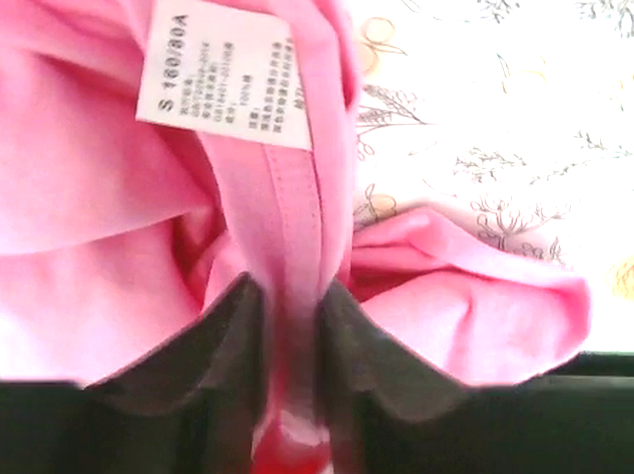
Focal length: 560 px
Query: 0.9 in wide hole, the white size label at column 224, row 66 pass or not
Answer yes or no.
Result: no
